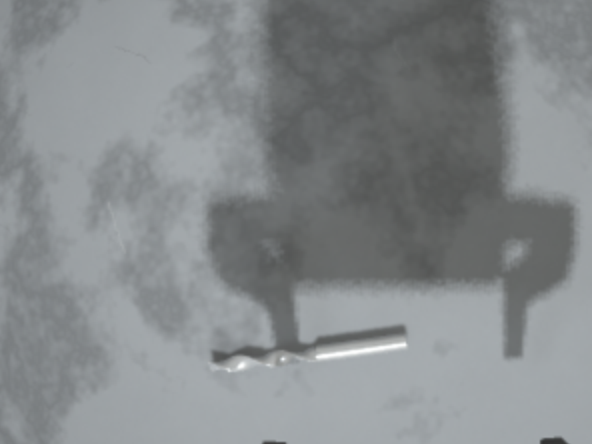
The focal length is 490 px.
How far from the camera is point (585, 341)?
0.421 ft

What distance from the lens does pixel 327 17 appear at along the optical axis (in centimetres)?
14.7

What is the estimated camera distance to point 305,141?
0.475ft

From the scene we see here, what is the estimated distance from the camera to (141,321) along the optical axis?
148 mm

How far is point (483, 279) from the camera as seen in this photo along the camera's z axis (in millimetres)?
135

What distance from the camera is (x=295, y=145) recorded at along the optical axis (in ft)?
0.48

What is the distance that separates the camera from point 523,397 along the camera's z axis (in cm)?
13.0

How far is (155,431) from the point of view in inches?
5.73

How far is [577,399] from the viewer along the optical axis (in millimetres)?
127
